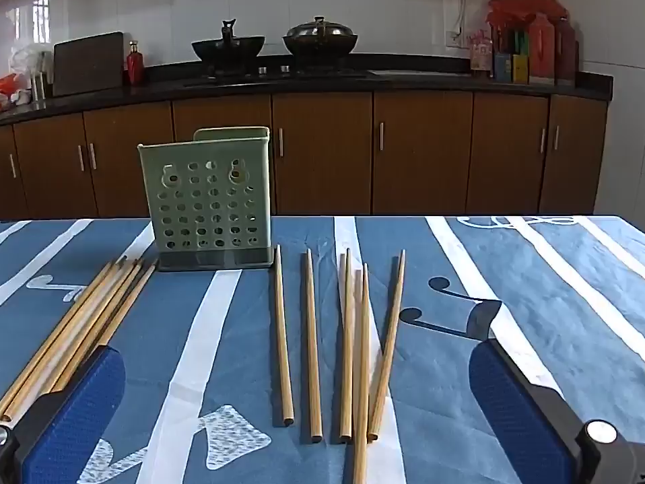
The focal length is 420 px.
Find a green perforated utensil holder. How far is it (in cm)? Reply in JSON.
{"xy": [207, 189], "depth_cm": 40.1}
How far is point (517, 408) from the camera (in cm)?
7.7
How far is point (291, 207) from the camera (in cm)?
159.8
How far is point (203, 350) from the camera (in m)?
0.313
